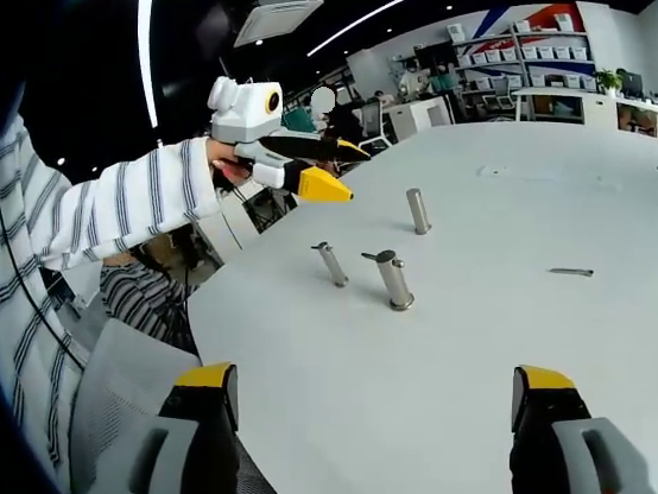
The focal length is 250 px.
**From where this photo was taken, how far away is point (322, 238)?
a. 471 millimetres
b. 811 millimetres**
a

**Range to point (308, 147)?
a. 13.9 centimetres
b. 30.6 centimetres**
b

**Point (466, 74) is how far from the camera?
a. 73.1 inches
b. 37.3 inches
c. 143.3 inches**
c

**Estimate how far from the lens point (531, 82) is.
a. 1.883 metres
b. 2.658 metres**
b

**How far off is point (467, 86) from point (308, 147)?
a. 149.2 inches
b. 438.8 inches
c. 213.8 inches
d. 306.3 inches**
c

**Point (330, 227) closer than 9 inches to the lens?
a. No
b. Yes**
a

